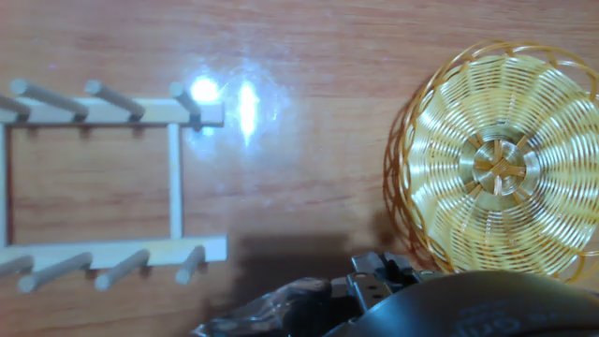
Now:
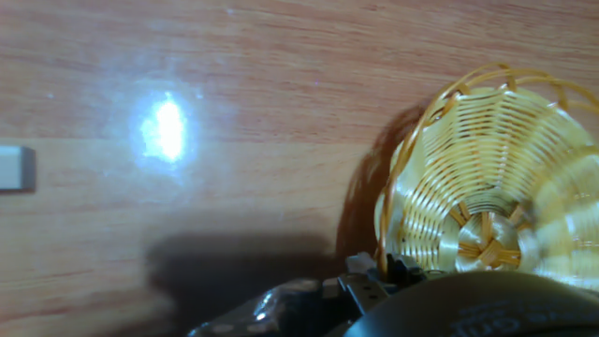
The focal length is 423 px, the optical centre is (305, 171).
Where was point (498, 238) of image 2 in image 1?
[507, 158]
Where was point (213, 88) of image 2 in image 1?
[320, 64]
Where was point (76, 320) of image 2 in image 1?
[247, 198]
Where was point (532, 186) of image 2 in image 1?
[535, 122]
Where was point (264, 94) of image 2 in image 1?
[350, 67]
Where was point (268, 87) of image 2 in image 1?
[353, 62]
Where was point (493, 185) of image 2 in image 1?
[503, 122]
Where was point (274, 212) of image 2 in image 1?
[357, 140]
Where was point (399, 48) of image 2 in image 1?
[441, 32]
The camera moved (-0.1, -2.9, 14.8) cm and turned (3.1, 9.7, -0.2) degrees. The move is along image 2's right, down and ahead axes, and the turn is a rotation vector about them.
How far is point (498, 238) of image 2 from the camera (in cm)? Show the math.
In image 1: (507, 158)
Lens distortion: small
With the camera's turn undone = (507, 158) rotated by (-3.1, -9.7, 0.2) degrees = (425, 182)
Disparity in x = 425 − 498 = -73 px
Pixels from centre = 425 − 305 = 120 px
Depth = (focal length × move right − pixels from centre × move ahead) ÷ disparity = (423 × (-0.1) − 120 × 14.8) ÷ (-73) = (-42.3 − 1776) ÷ (-73) = -1818.3 ÷ (-73) = 24.9 cm
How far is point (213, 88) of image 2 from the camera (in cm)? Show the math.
In image 1: (320, 64)
Lens distortion: small
With the camera's turn undone = (320, 64) rotated by (-3.1, -9.7, 0.2) degrees = (249, 87)
Disparity in x = 249 − 213 = 36 px
Pixels from centre = 249 − 305 = -56 px
Depth = (focal length × move right − pixels from centre × move ahead) ÷ disparity = (423 × (-0.1) − (-56) × 14.8) ÷ 36 = (-42.3 − (-828.8)) ÷ 36 = 786.5 ÷ 36 = 21.8 cm
